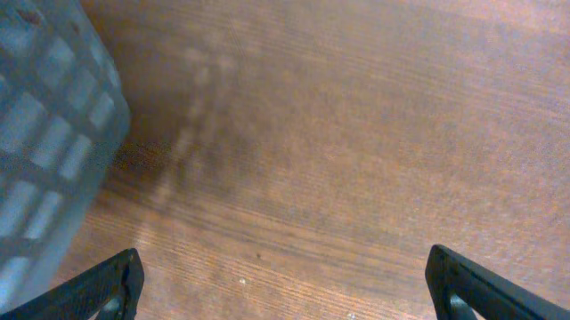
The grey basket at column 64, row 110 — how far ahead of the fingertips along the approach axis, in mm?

86

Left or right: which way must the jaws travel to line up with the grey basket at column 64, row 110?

left

